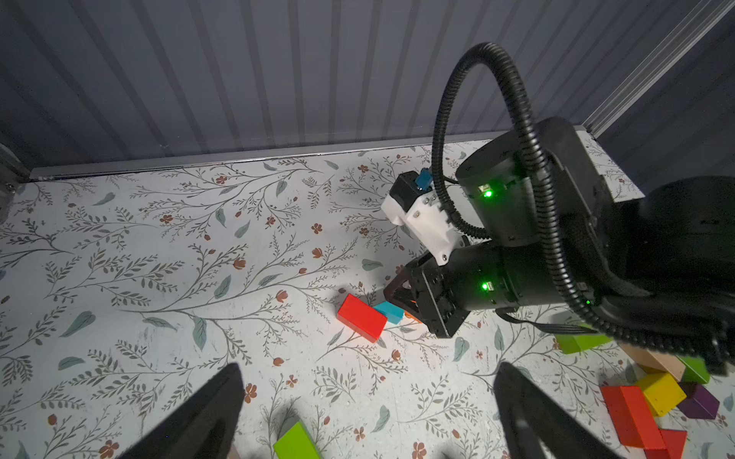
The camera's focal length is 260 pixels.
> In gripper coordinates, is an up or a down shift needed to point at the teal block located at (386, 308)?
down
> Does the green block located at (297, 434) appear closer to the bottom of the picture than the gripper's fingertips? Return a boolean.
true
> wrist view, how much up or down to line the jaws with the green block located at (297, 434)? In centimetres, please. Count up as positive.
-19.5
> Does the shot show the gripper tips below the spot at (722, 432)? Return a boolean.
false
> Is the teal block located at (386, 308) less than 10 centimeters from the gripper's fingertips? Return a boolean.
false
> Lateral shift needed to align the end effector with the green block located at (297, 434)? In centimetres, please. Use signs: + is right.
-6.9
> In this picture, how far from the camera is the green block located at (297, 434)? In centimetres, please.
25.3
